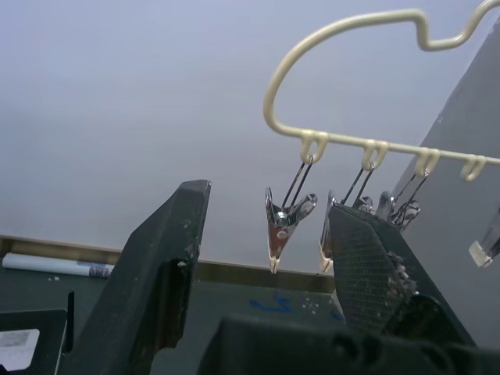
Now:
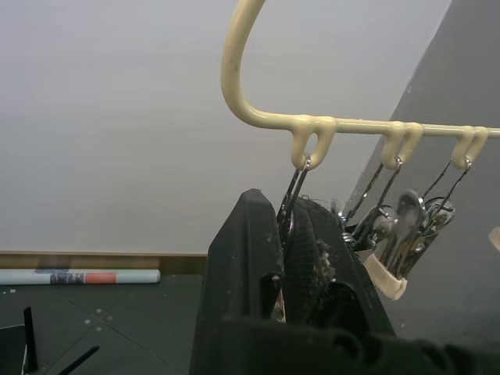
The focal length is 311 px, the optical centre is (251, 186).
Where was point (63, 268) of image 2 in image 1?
[101, 263]
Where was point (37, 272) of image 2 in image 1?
[79, 264]
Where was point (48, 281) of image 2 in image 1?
[87, 273]
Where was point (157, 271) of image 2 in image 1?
hidden
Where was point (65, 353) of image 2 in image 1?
hidden
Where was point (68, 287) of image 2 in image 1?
[103, 280]
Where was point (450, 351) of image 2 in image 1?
on the gripper
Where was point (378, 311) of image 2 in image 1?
on the gripper
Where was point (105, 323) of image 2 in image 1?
hidden
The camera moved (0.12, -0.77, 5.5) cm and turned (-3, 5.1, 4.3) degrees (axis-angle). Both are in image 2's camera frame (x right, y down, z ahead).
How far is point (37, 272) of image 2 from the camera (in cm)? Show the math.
In image 1: (79, 264)
Lens distortion: small
Corrected for the turn = (79, 264) rotated by (3, -5.1, -4.3) degrees = (50, 265)
Disparity in x = 50 - 37 = 13 px
Pixels from centre = 50 - 251 = -201 px
Depth = (focal length × move right - pixels from centre × move ahead) / disparity = (311 × 0.12 - (-201) × 5.5) / 13 = (37.32 - (-1105.5)) / 13 = 1142.82 / 13 = 87.9 cm
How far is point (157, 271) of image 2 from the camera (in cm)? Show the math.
In image 1: hidden, so can't triangulate
Depth ≈ 100.4 cm
